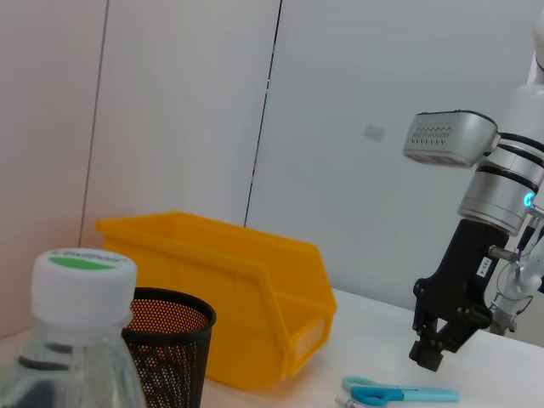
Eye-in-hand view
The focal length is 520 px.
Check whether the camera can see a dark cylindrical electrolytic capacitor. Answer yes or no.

No

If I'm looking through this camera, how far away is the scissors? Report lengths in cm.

49.7

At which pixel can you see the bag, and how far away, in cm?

Not in frame

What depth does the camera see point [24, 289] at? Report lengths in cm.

50.5

